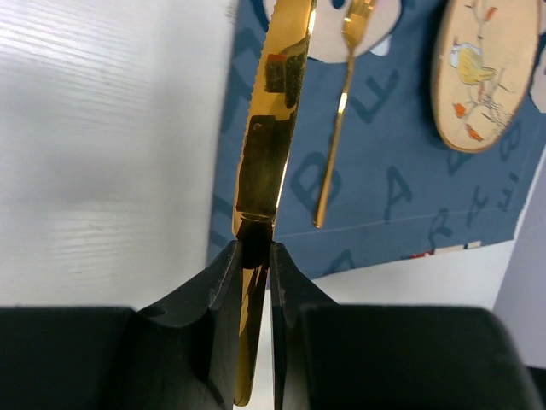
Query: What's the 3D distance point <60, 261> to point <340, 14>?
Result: 10.1 inches.
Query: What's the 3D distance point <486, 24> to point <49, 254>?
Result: 17.6 inches.
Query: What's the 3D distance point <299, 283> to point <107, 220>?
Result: 6.0 inches.
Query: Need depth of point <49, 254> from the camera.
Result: 7.5 inches.
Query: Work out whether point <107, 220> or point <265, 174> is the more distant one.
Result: Point <107, 220>.
